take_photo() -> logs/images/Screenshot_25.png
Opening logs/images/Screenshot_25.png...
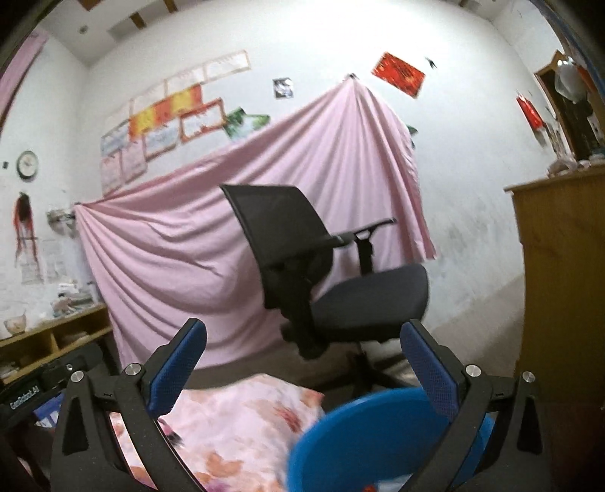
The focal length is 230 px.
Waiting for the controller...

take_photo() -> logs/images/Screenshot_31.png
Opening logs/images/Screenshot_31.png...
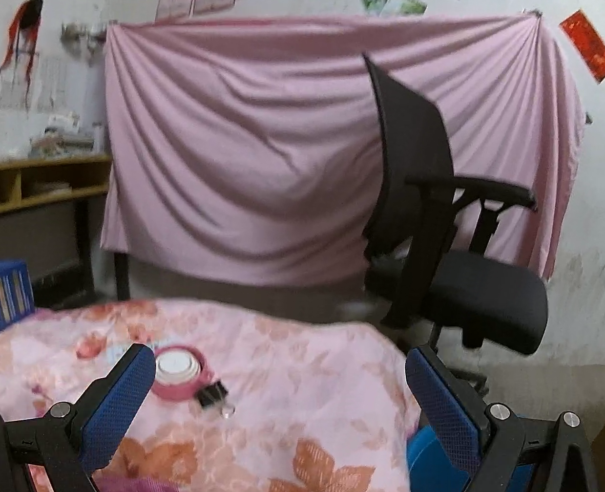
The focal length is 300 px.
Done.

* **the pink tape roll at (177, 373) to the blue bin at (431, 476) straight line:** 31.3 centimetres
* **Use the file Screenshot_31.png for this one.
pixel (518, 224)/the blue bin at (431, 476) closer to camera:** The blue bin at (431, 476)
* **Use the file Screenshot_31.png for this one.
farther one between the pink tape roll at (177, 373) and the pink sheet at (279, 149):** The pink sheet
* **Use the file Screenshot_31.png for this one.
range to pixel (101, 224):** 123.0 centimetres
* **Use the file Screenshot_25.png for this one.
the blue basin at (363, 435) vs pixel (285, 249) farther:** Pixel (285, 249)
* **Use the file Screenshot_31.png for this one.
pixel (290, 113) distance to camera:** 94.3 centimetres
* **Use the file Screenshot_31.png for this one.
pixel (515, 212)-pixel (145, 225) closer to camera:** Pixel (515, 212)
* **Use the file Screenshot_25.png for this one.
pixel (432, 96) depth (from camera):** 110.1 centimetres
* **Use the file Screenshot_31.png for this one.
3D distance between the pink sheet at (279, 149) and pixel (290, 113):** 12.5 centimetres
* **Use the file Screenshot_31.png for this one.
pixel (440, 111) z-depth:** 86.5 centimetres
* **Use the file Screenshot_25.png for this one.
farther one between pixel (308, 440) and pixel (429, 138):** Pixel (429, 138)
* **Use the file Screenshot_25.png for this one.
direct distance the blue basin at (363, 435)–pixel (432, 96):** 175.0 centimetres
